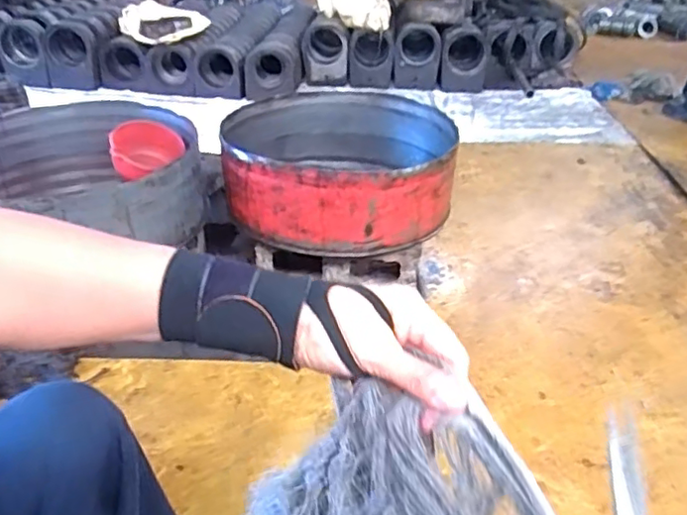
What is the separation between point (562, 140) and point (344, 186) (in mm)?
1426

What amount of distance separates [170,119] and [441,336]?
1375mm

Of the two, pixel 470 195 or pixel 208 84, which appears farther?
pixel 208 84

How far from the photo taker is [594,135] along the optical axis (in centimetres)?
232.9

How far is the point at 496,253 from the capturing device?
1.647 meters

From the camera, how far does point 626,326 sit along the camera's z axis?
1390 millimetres

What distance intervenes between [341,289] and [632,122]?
7.961 ft

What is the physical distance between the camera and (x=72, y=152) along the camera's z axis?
1.633 m

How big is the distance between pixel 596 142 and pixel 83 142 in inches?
69.57

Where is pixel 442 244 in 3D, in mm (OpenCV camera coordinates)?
(275, -37, 1701)

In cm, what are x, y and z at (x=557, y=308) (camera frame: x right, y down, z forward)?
(50.4, 12.0, 144.2)

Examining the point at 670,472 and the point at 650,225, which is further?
the point at 650,225

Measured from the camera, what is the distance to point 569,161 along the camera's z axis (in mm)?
2167

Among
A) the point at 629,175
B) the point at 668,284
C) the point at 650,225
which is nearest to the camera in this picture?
the point at 668,284

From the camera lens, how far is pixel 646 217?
5.952 ft

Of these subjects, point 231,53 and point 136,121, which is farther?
point 231,53

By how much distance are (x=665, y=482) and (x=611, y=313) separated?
464 millimetres

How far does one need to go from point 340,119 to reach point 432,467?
139.0 cm

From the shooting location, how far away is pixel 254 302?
13.55 inches

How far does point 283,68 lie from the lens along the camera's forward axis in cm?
274.8

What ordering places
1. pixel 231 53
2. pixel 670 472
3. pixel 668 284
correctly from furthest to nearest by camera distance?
1. pixel 231 53
2. pixel 668 284
3. pixel 670 472

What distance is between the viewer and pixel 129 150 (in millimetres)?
1528

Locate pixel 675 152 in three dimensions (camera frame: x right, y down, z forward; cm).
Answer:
(120.3, -38.2, 221.8)
